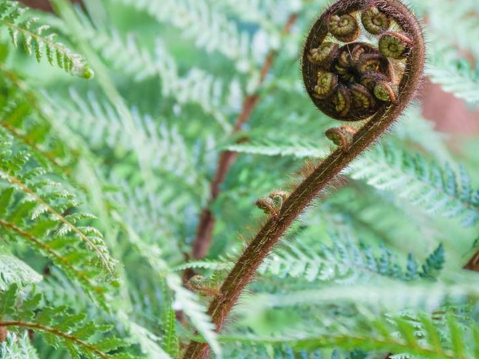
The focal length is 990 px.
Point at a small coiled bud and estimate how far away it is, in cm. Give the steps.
Location: (323, 53)
Edge pixels: (308, 60), (338, 46)
Span in pixels = sqrt((338 - 308)^2 + (60 - 46)^2) = 33 px
True span ≈ 1.4 cm
Distance from the camera = focal length * true span / span in pixels = 990 * 1.4 / 33 = 42.0 cm
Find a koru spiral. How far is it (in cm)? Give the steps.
Location: (361, 56)
Edge pixels: (324, 112), (398, 1)
Span in pixels = sqrt((398 - 324)^2 + (112 - 1)^2) = 133 px
True span ≈ 5.9 cm
Distance from the camera = focal length * true span / span in pixels = 990 * 5.9 / 133 = 43.9 cm
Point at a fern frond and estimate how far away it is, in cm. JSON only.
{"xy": [409, 178], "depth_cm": 56.3}
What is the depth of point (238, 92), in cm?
72.5
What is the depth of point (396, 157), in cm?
56.6
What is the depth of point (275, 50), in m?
0.742
